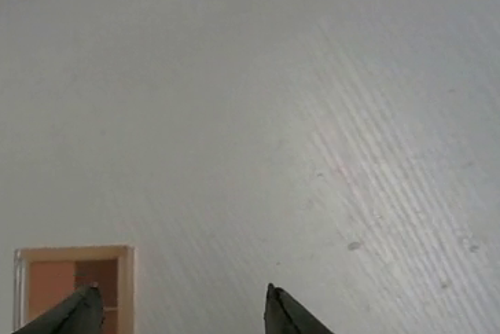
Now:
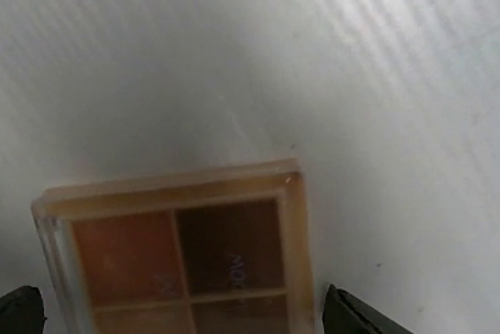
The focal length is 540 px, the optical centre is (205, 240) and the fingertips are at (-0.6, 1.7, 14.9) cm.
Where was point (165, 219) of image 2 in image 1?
[70, 264]
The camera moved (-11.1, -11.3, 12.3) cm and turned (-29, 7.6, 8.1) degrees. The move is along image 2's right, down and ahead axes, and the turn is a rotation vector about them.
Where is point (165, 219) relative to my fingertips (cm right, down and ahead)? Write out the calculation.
Same point in image 1: (70, 264)
Lens distortion: small
Corrected for the turn = (70, 264) rotated by (29, -7.6, -8.1) degrees = (-46, -5)
Parallax in y = -5 − 219 = -224 px
Pixels from centre = -5 − 240 = -245 px
Depth = (focal length × move down − pixels from centre × move ahead) ÷ parallax = (540 × (-11.3) − (-245) × 12.3) ÷ (-224) = (-6102 − (-3013.5)) ÷ (-224) = -3088.5 ÷ (-224) = 13.8 cm
Right of the camera = (x − centre x) × depth ÷ focal length = (165 − 205) × 13.8 ÷ 540 = -1.0 cm
Down from the camera = (y − centre y) × depth ÷ focal length = (219 − 240) × 13.8 ÷ 540 = -0.5 cm
Offset = (right, down, depth) − fingertips = (-1.0, -0.5, 13.8) − (-0.6, 1.7, 14.9) = (-0.4, -2.2, -1.1) cm
Would the fingertips close on that exact spot? no
